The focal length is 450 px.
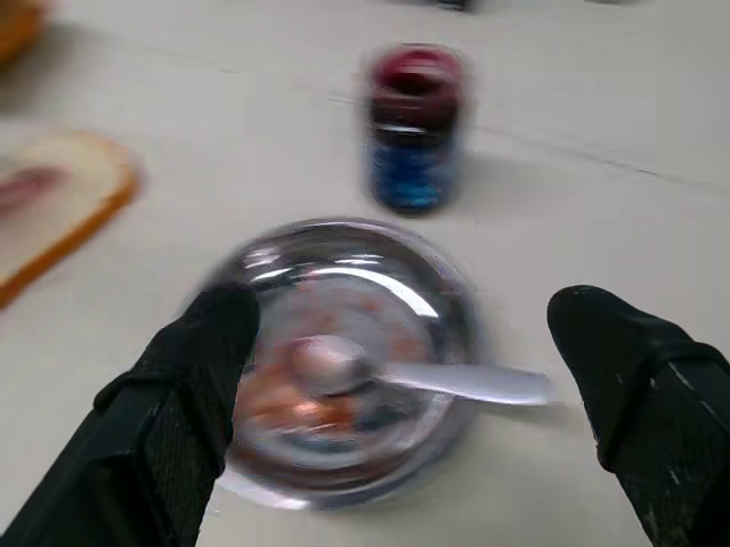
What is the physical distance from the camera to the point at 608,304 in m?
0.086

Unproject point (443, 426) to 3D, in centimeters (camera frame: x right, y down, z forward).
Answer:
(3.3, 6.2, 18.0)

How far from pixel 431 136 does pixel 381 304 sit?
94mm

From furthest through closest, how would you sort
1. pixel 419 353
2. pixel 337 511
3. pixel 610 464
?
pixel 419 353 > pixel 337 511 > pixel 610 464

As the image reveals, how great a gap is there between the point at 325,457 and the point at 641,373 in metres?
0.142

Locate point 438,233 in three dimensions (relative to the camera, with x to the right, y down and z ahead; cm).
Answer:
(4.8, -2.4, 27.2)

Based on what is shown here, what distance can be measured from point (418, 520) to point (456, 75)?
8.44 inches

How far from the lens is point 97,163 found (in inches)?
12.17

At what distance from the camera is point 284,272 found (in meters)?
0.246

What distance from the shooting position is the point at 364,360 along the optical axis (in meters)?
0.224

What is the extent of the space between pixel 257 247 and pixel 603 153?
244 mm

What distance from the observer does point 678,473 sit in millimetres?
63

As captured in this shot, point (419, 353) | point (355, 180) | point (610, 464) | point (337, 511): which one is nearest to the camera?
point (610, 464)

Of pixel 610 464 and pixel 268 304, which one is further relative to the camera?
pixel 268 304

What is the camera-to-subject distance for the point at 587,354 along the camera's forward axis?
0.087m

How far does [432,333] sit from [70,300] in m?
0.204

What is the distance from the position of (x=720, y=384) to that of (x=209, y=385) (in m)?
0.076

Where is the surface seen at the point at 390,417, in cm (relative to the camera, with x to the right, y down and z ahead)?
(1.4, 6.5, 20.1)

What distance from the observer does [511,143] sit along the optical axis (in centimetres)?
31.6

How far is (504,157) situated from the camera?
308 mm

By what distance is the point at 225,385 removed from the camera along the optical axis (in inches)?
3.17

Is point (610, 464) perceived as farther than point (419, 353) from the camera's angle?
No

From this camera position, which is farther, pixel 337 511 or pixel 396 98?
pixel 396 98
